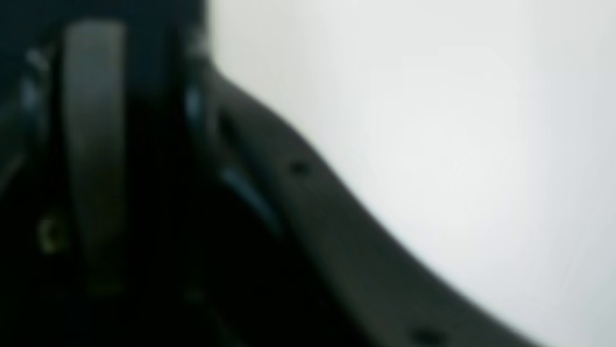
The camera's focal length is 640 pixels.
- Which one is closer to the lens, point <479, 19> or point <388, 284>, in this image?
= point <388, 284>
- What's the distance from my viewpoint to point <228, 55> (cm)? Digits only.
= 19.9
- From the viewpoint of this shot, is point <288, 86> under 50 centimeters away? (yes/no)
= Yes
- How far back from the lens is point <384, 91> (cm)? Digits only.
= 21.7
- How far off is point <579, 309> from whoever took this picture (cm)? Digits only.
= 23.8
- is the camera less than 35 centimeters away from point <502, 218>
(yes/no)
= Yes
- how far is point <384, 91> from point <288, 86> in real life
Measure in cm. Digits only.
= 3.2
